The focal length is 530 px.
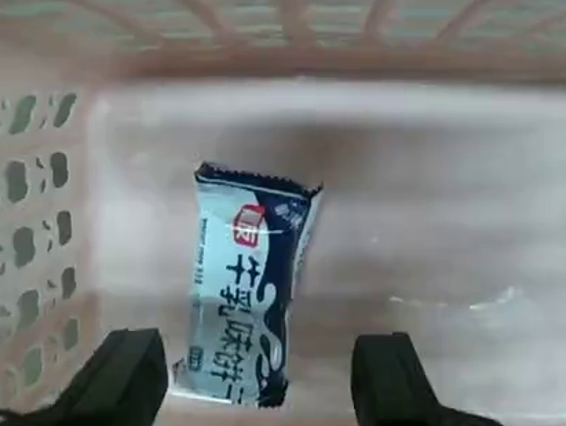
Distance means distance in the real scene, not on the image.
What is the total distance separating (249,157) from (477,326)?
0.383ft

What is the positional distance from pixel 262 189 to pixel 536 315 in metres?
0.124

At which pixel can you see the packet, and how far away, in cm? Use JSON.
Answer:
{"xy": [248, 287], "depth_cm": 20.2}

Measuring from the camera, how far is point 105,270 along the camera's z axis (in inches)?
8.81

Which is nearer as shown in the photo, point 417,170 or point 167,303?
point 417,170

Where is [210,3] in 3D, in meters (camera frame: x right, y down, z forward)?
(-0.016, -0.047, 0.116)

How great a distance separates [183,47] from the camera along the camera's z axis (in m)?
0.178

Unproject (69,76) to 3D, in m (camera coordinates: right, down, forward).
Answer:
(-0.073, -0.047, 0.182)

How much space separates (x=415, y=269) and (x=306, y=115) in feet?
0.251

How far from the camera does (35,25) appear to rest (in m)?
0.129

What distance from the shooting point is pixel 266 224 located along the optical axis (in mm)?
198

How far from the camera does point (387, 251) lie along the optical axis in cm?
21.6

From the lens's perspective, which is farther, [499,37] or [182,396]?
[182,396]

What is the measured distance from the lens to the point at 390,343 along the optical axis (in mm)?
131

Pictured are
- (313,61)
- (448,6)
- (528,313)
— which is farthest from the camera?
(528,313)

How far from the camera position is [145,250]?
223mm

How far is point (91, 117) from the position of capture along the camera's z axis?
20.6cm

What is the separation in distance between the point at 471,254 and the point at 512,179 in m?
0.034
